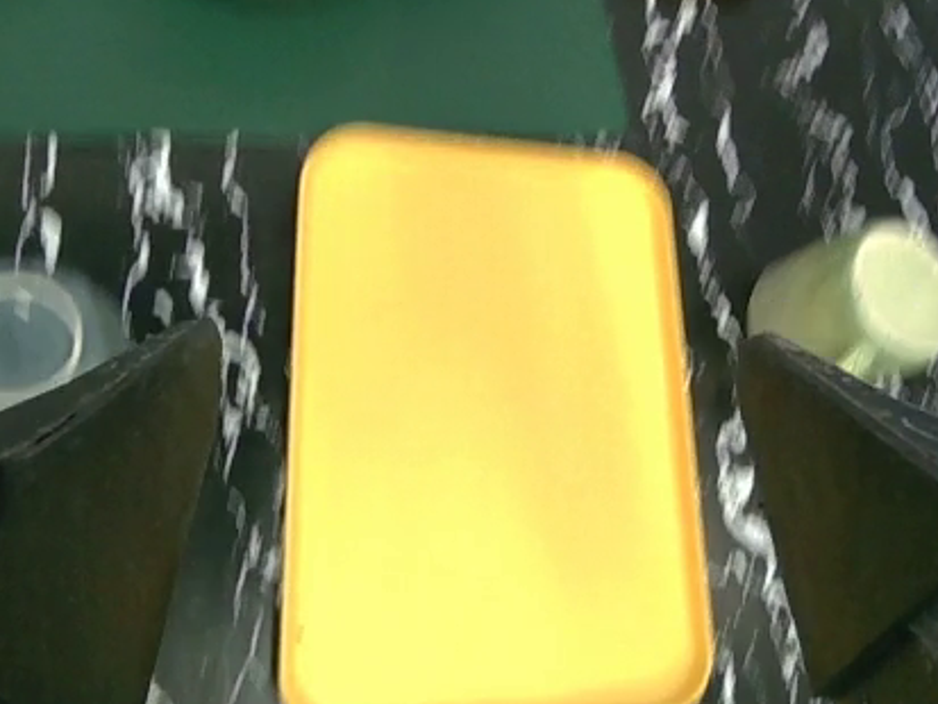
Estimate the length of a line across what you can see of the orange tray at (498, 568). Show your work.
True size ≈ 22.2 cm
Edges: (289, 438), (691, 438)
Size in the image = 691 − 289 = 402 px
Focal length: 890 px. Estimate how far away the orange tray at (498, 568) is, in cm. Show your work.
Depth = focal length × true size ÷ size in the image = 890 × 22.2 ÷ 402 = 49.1 cm
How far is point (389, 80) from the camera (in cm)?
52.1
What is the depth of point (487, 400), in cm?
47.6
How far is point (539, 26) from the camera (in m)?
0.57
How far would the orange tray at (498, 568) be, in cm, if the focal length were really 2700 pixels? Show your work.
Depth = focal length × true size ÷ size in the image = 2700 × 22.2 ÷ 402 = 149.1 cm
